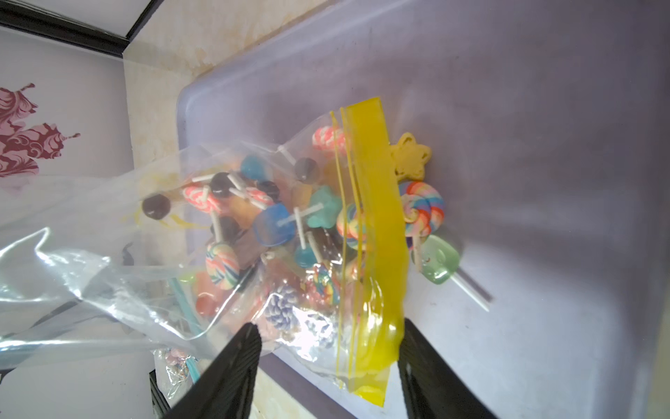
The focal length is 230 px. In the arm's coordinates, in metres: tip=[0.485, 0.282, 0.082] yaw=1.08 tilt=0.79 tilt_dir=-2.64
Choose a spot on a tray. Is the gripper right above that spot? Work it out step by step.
Tray: at (525, 145)
Going straight down, the gripper lands at: (395, 286)
Offset right in the picture ≈ 0.058 m
Offset up in the picture ≈ 0.074 m
Picture right, in the arm's axes = (cos(yaw), sin(yaw)) = (cos(1.08), sin(1.08)) = (0.471, 0.882)
Picture up, in the arm's axes = (-sin(yaw), cos(yaw)) = (-0.882, 0.471)
Move = offset right × picture right + offset up × picture up = 0.058 × (0.471, 0.882) + 0.074 × (-0.882, 0.471) = (-0.038, 0.086) m
Target = tip + move = (0.485, 0.282) + (-0.038, 0.086) = (0.447, 0.368) m
Distance to move = √((-0.038)² + 0.086²) = 0.094 m
Lined up (within 0.02 m)? 0.094 ≥ 0.02, so no
